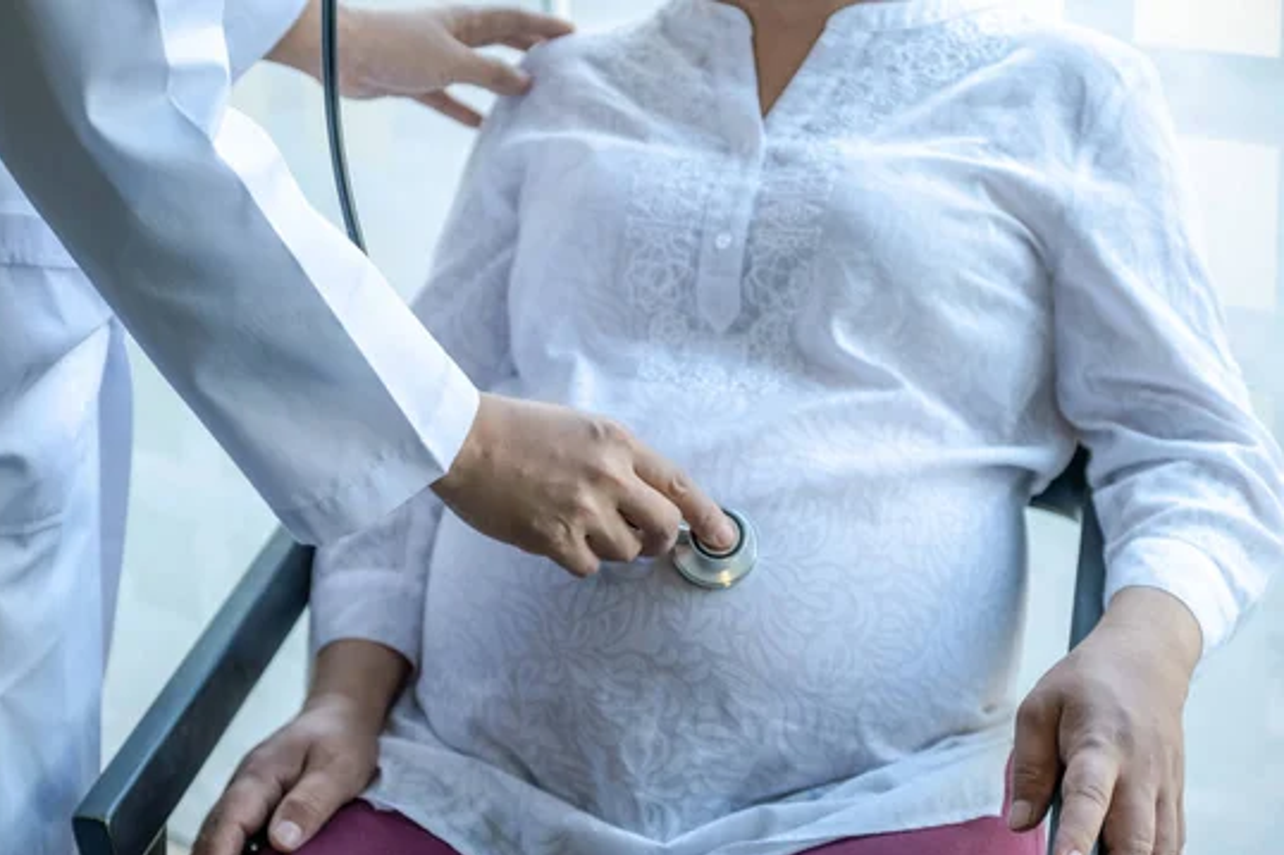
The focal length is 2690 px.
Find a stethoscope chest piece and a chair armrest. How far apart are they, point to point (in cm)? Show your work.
Stethoscope chest piece: pixel (717, 562), depth ~ 151.9 cm
Chair armrest: pixel (192, 715), depth ~ 154.7 cm
Difference in the image plane ~ 31.3 cm
Depth difference = 154.7 - 151.9 = 2.8 cm
Distance = sqrt(difference in the image plane**2 + depth difference**2) = sqrt(31.3**2 + 2.8**2) = 31.4 cm
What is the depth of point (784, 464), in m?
1.567
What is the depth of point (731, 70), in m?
1.678
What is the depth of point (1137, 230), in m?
1.564
